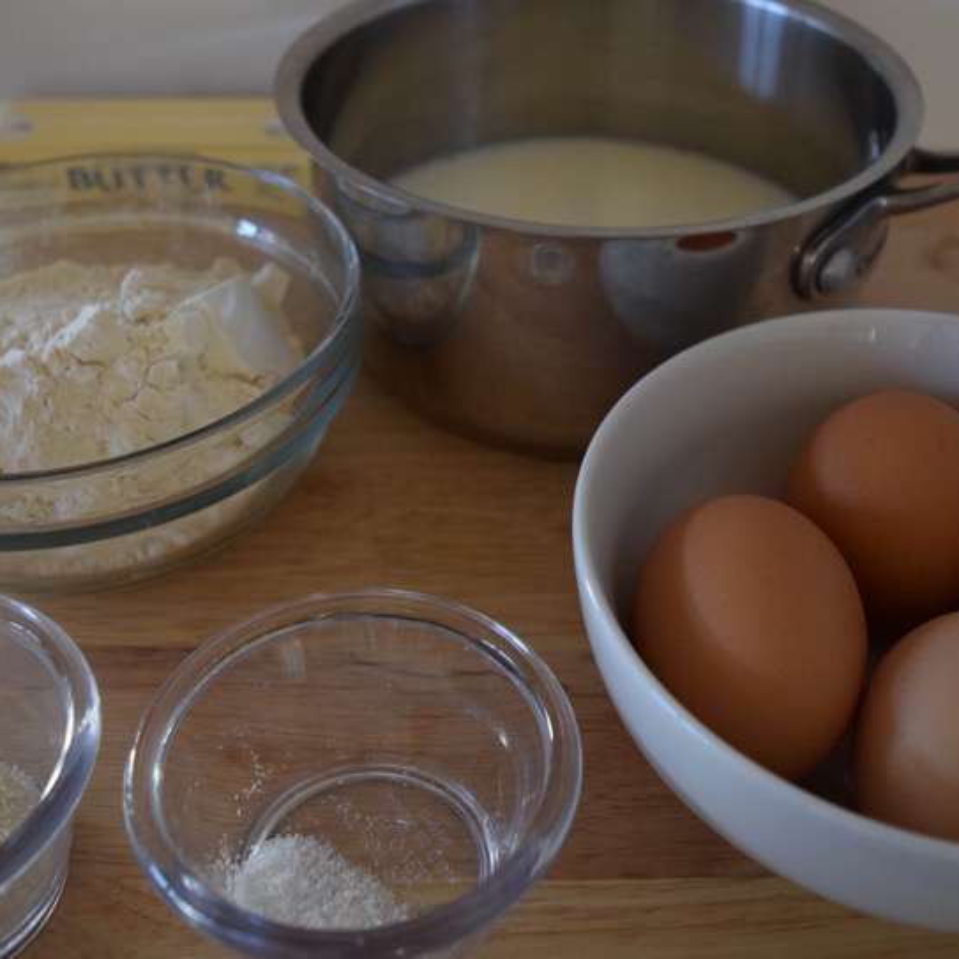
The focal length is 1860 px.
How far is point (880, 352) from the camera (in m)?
0.429
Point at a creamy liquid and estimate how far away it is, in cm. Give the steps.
Pixel: (592, 184)
Edges: (394, 177), (790, 195)
Size in the image = √((790 - 394)² + (195 - 177)²) = 396 px
True size ≈ 11.0 cm
Depth = focal length × true size / size in the image = 1860 × 11.0 / 396 = 51.7 cm
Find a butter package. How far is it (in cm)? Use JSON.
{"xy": [135, 136], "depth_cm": 52.8}
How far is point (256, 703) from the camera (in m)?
0.414
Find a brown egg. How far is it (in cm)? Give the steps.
Pixel: (756, 627)
Edges: (696, 507), (816, 762)
Size in the image = √((816 - 696)² + (762 - 507)²) = 282 px
True size ≈ 5.7 cm
Depth = focal length × true size / size in the image = 1860 × 5.7 / 282 = 37.6 cm
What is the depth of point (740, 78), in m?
0.521
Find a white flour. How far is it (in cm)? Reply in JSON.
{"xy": [50, 371], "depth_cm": 43.3}
